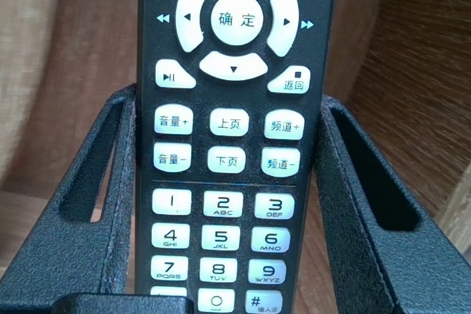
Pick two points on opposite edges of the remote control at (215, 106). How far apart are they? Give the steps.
Actual size ≈ 4.9 cm
Endpoints: (137, 105), (319, 108)
Size in pixels = √((319 − 137)² + (108 − 105)²) = 182 px
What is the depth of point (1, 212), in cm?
24.3
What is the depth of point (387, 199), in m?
0.091
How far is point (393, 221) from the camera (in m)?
0.088
